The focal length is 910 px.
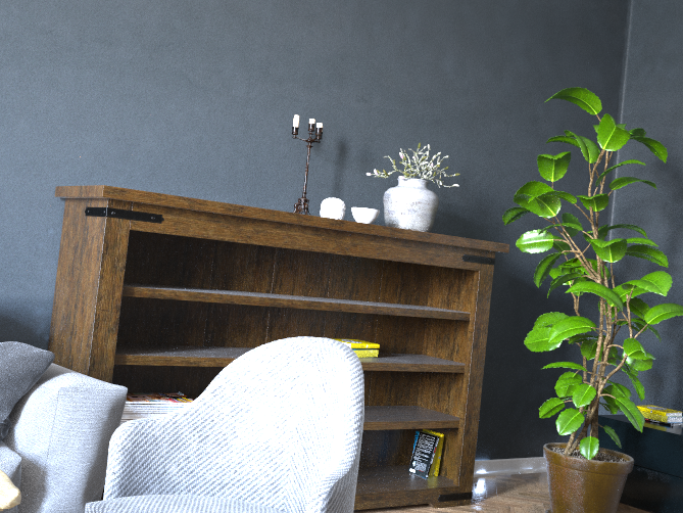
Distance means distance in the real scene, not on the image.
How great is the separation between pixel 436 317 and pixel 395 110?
1008 mm

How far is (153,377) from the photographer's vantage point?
352cm

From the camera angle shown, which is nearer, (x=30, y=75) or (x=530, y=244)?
(x=30, y=75)

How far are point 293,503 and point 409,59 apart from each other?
2.65 metres

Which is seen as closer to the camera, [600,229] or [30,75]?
[30,75]

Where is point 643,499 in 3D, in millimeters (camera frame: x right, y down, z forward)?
(1424, 1141, 4326)

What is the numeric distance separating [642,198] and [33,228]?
11.0 ft

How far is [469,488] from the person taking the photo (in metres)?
4.05

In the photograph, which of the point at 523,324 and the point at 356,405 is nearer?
the point at 356,405

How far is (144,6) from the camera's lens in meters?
3.46

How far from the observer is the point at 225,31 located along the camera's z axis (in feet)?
12.1

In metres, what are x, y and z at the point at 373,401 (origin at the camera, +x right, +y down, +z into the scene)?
(0.15, 0.66, 4.19)

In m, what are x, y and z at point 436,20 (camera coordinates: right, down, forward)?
(0.46, -1.14, 4.36)

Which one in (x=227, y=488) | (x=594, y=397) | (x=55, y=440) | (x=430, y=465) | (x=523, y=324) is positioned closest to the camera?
(x=227, y=488)

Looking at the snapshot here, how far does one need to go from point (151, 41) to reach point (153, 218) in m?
0.82

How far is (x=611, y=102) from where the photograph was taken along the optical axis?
17.0 ft

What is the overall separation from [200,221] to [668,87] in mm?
3057

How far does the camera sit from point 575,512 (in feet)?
12.6

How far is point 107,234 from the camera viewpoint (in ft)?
9.77

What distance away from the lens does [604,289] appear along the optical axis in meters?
3.82

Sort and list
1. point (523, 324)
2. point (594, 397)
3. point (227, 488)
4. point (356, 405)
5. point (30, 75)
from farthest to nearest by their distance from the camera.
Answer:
point (523, 324) → point (594, 397) → point (30, 75) → point (227, 488) → point (356, 405)

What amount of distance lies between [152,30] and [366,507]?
208cm

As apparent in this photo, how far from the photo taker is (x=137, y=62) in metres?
3.46
